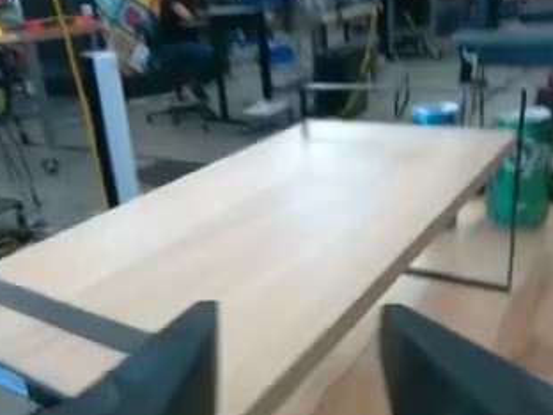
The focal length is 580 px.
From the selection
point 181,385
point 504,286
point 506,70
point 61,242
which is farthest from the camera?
point 506,70

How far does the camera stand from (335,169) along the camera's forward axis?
41.6 cm

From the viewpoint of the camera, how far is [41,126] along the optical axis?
4.506 meters

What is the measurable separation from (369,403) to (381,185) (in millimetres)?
151

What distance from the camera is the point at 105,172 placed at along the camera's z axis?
9.227 ft

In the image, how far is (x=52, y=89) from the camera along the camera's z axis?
428.0cm

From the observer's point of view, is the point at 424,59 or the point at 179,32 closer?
the point at 179,32

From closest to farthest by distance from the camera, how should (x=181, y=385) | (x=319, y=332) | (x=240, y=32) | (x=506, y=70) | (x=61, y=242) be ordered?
1. (x=181, y=385)
2. (x=319, y=332)
3. (x=61, y=242)
4. (x=506, y=70)
5. (x=240, y=32)

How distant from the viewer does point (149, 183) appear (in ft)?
11.706

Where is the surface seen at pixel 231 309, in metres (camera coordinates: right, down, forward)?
(-0.020, 0.044, 0.244)

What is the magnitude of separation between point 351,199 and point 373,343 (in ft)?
0.517

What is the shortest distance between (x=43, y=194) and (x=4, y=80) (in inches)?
30.88

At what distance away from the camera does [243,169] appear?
0.436m

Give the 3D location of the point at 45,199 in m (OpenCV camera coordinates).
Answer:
(-1.461, -0.050, 3.551)

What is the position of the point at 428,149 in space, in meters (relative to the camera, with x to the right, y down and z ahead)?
(0.113, -0.043, 0.438)

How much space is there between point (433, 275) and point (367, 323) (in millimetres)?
105

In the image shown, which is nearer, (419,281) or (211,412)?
(211,412)

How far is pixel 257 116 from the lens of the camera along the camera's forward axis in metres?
4.634

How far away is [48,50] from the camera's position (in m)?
4.114

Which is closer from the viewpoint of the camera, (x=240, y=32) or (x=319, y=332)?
(x=319, y=332)

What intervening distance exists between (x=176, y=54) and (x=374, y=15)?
68.23 inches

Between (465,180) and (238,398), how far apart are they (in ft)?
0.794

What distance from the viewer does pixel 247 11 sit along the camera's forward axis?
4.580 meters
